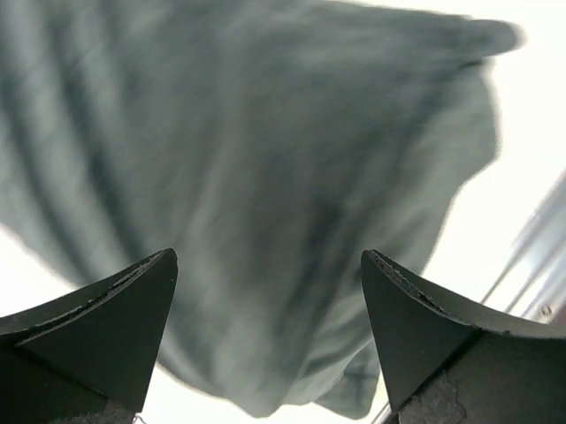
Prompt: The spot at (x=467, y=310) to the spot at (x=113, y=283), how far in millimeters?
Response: 97

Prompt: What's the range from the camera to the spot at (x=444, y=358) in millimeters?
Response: 75

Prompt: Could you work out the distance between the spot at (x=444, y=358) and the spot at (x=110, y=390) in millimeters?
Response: 86

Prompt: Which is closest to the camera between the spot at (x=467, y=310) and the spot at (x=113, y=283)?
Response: spot at (x=467, y=310)

